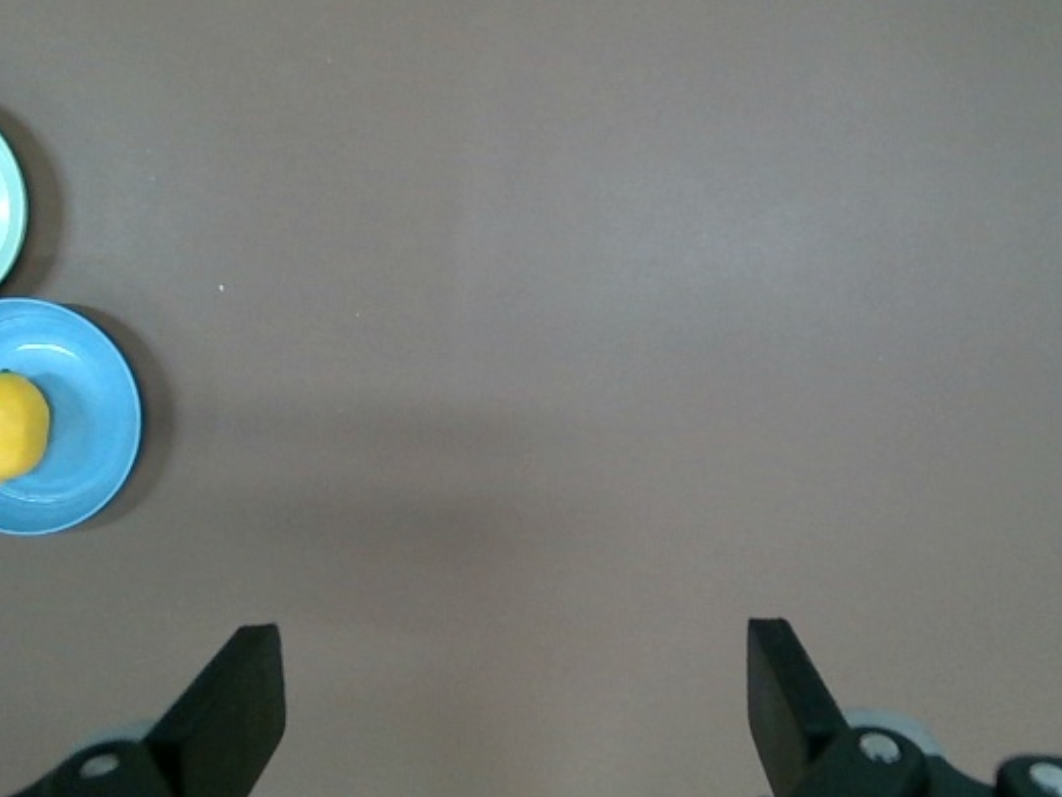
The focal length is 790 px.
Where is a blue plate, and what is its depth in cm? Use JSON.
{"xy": [35, 339], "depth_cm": 66.2}
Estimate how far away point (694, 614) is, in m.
0.683
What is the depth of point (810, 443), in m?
0.673
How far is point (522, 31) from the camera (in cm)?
65.6
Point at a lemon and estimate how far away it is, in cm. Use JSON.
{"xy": [3, 414], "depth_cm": 61.7}
